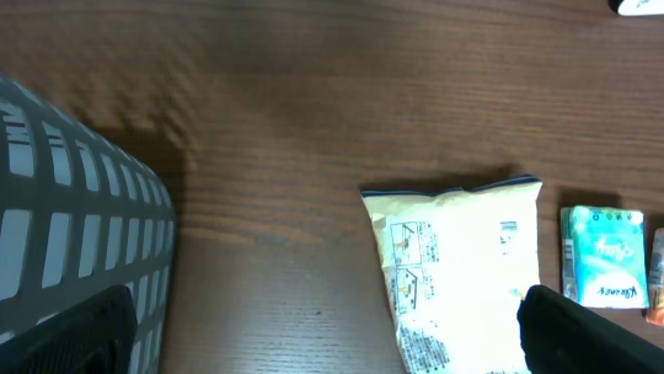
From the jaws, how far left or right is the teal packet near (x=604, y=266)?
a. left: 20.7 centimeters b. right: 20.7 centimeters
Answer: b
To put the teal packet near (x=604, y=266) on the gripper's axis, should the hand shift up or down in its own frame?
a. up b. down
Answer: b
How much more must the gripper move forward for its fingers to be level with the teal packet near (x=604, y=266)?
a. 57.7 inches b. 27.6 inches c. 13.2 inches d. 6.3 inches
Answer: d
